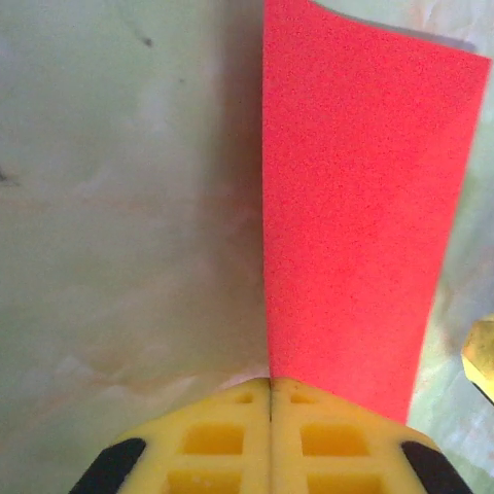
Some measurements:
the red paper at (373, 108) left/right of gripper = Right
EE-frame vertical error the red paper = Up: 2.1 inches
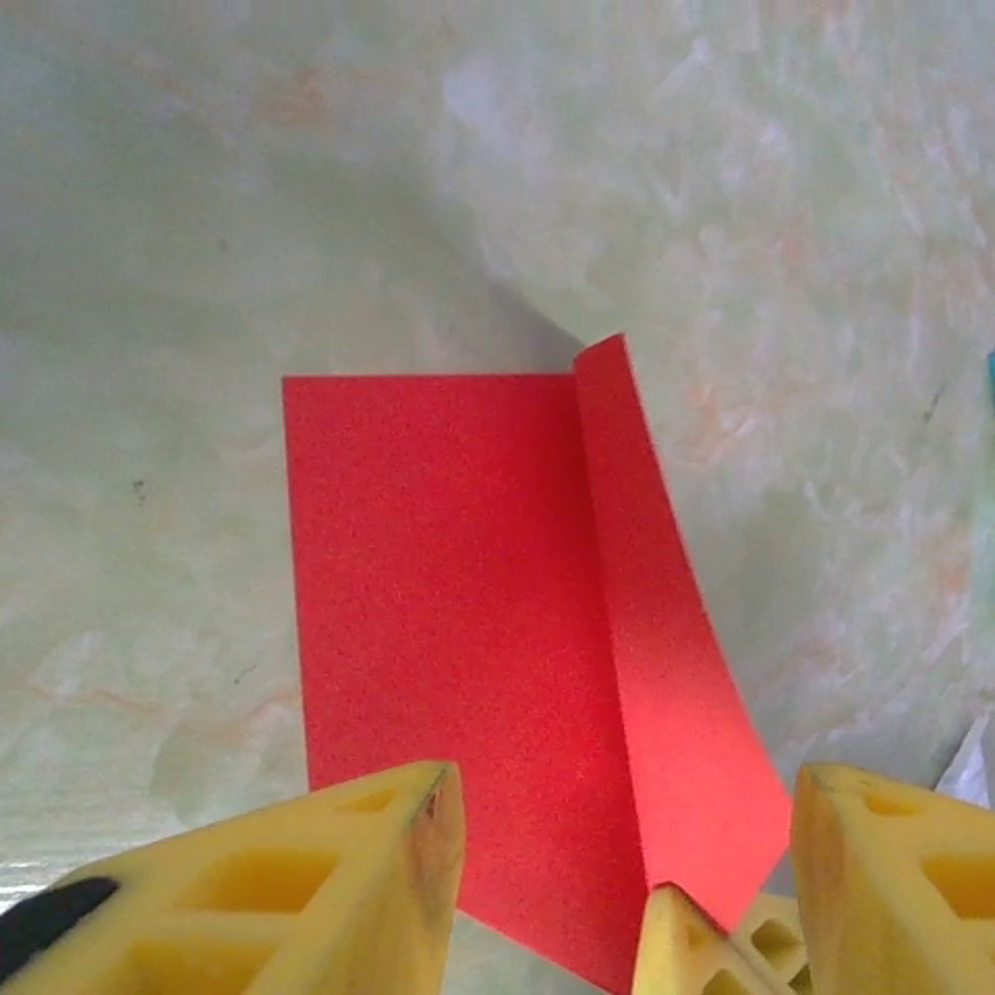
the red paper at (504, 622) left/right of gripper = Left
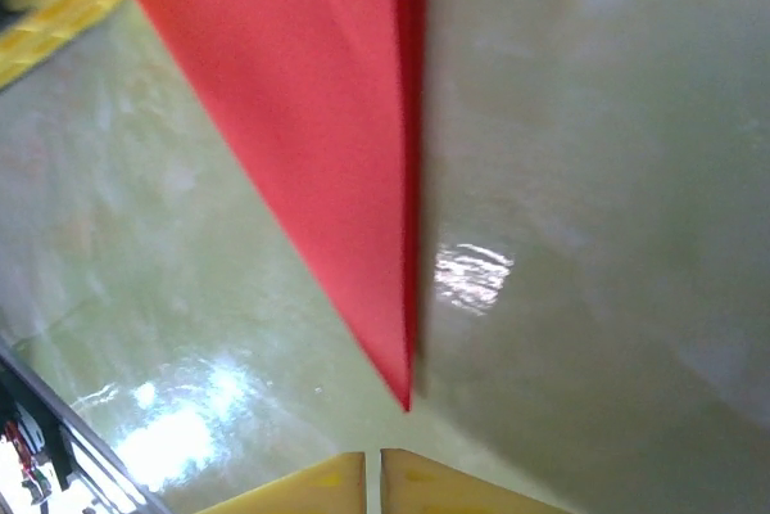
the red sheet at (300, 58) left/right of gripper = Left
